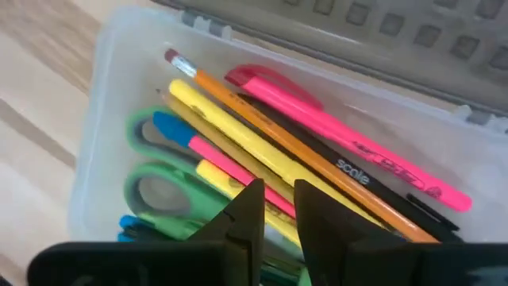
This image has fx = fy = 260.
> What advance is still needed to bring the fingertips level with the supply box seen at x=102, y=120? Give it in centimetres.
7.3
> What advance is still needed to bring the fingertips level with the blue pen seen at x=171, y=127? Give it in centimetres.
5.3
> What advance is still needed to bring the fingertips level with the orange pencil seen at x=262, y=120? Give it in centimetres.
3.9
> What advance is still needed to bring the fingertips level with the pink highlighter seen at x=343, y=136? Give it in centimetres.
2.8
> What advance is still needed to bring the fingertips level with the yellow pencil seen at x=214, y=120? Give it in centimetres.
4.3
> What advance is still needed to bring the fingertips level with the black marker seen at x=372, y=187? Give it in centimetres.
2.1
